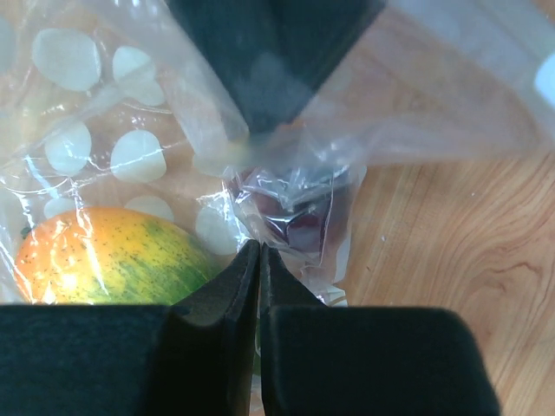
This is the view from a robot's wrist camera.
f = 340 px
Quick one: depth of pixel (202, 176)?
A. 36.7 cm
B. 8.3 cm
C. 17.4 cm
C

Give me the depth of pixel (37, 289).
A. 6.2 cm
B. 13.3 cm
B

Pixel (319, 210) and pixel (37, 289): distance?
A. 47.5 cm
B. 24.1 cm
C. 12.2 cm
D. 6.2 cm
C

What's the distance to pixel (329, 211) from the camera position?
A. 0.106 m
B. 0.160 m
B

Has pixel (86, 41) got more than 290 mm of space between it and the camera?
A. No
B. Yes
A

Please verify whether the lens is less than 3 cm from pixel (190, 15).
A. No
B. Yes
A

